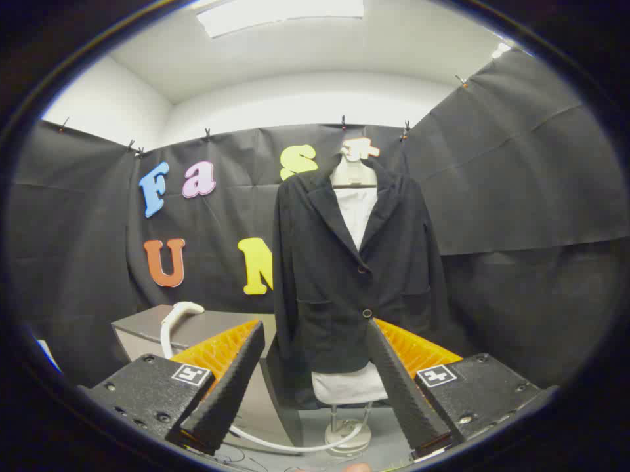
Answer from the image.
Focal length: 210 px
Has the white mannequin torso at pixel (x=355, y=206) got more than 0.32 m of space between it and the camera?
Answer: Yes
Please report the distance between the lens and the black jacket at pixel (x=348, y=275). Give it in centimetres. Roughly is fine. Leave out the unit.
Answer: 46
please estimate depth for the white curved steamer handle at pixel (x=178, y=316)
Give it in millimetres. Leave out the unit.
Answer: 520
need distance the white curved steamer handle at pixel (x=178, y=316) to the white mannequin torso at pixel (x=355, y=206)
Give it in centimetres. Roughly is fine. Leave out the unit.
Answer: 66
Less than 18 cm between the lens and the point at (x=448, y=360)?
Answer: Yes
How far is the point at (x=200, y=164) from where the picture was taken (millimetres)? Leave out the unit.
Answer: 996
